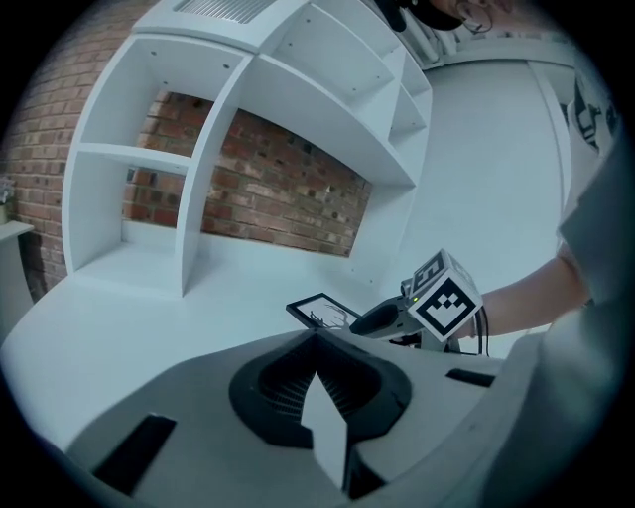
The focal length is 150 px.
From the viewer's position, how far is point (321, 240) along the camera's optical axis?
77.8 centimetres

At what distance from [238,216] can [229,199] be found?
71mm

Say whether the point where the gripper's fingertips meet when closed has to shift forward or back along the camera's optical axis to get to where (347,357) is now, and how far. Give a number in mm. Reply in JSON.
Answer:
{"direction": "back", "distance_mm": 42}

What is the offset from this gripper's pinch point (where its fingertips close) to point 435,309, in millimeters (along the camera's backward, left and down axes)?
(-21, -118, 6)

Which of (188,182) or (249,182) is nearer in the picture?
(188,182)

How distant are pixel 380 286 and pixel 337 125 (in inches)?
25.36

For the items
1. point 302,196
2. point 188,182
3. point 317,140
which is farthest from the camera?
point 302,196

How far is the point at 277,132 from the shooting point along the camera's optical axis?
0.481 meters

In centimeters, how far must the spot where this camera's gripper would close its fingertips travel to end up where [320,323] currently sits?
22.3

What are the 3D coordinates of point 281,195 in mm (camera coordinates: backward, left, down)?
(-585, 148, -237)

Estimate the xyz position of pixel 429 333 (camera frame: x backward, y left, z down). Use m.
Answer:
(-0.140, -0.131, 0.094)

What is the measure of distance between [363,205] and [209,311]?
0.885 metres

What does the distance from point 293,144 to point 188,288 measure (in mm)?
615

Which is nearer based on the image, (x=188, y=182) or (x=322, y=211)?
(x=188, y=182)

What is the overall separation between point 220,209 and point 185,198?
32.3 cm

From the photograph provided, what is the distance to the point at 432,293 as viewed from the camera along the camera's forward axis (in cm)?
13.2

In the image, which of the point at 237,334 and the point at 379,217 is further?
the point at 379,217

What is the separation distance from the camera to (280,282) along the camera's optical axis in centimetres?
45.3

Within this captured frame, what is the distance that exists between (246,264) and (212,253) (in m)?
0.119

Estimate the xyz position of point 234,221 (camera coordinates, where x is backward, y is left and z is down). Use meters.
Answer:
(-0.519, 0.312, -0.121)

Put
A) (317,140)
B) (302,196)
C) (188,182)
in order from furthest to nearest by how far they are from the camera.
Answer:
1. (302,196)
2. (317,140)
3. (188,182)

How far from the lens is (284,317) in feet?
0.987

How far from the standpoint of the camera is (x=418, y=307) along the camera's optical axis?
139mm

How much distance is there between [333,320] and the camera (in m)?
0.334

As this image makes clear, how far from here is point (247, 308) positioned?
0.289 meters

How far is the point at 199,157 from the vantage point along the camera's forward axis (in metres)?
0.182

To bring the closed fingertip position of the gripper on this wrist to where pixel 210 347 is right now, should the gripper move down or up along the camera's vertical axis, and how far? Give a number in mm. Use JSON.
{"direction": "down", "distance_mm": 84}
